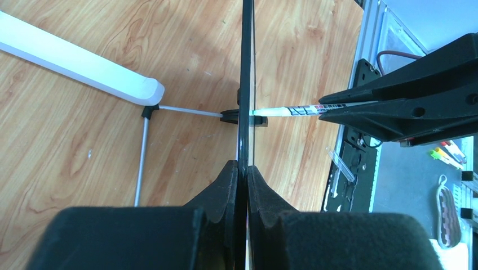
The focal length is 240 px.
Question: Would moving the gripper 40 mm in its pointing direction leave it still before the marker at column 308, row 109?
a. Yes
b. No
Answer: a

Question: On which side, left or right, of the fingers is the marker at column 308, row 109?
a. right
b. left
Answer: a

